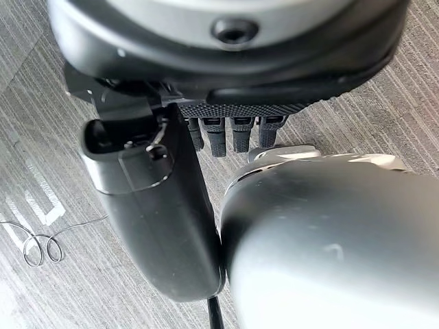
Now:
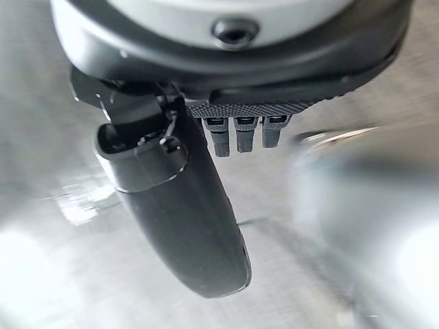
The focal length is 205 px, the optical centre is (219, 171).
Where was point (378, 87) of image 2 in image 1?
[319, 106]
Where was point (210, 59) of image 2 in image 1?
on the gripper
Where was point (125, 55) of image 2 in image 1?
on the gripper
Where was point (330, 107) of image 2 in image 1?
hidden
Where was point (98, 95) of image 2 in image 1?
on the gripper
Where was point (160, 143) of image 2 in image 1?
moved
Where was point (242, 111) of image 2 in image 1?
on the gripper
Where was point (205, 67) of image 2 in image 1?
on the gripper
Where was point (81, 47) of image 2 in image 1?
on the gripper
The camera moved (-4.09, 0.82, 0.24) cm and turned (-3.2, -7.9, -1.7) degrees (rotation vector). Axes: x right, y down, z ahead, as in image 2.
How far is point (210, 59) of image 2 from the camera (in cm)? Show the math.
In image 1: it moves with the camera, so can't triangulate
Depth by eye ≈ 4.8 cm
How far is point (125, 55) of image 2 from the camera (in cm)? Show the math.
In image 1: it moves with the camera, so can't triangulate
Depth by eye ≈ 4.6 cm
